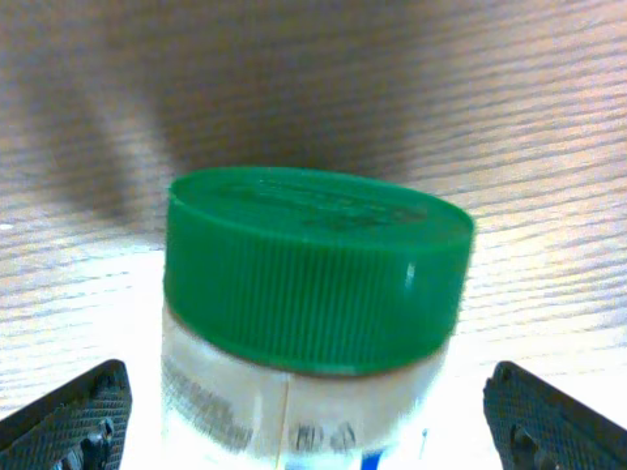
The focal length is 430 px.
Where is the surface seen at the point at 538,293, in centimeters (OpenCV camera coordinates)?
(8.0, 2.1, 15.1)

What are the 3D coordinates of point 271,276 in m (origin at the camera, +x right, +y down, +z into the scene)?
(-0.007, 0.007, 0.072)

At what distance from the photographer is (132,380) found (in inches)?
5.54

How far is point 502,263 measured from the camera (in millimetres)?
145

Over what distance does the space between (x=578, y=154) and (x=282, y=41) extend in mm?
99

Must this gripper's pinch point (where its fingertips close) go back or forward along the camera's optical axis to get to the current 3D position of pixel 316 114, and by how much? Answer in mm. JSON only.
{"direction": "forward", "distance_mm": 25}

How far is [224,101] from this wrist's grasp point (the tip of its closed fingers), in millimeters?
77

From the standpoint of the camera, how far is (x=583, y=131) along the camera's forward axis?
133 millimetres

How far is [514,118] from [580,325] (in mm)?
85

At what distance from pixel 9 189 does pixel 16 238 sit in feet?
0.047

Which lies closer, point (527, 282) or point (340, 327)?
point (340, 327)

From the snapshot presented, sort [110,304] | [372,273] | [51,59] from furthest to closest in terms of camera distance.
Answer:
[110,304] → [51,59] → [372,273]

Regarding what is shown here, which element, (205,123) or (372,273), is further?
(205,123)

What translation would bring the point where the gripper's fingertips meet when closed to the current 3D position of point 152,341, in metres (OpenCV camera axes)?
(-0.050, 0.001, 0.042)

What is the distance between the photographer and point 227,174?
103mm

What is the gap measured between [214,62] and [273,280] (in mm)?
70

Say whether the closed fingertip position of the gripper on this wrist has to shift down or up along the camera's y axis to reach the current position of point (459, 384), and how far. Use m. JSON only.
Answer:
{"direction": "down", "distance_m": 0.022}

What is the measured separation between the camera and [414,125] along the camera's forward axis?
0.126 m

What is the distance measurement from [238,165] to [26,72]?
0.059 m

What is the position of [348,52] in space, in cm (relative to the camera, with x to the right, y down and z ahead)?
(0.9, -5.0, 11.7)

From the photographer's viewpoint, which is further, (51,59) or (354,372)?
(51,59)

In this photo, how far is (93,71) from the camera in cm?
10.9

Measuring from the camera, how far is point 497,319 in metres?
0.152

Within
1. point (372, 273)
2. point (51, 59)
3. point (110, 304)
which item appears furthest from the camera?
point (110, 304)

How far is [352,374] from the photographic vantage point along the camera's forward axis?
7.5 centimetres

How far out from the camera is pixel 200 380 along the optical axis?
0.079 m

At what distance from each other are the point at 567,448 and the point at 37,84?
0.462 feet
